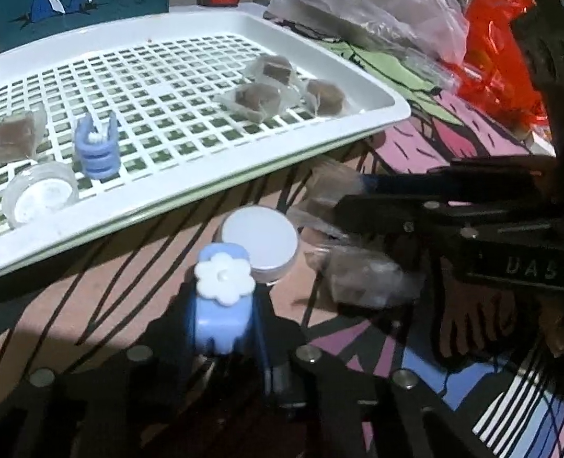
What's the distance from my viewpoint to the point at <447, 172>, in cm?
Approximately 16.0 centimeters.
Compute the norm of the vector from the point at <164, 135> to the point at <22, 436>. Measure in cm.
Somewhere around 17.2 centimeters.
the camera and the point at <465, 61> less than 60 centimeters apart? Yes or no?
yes
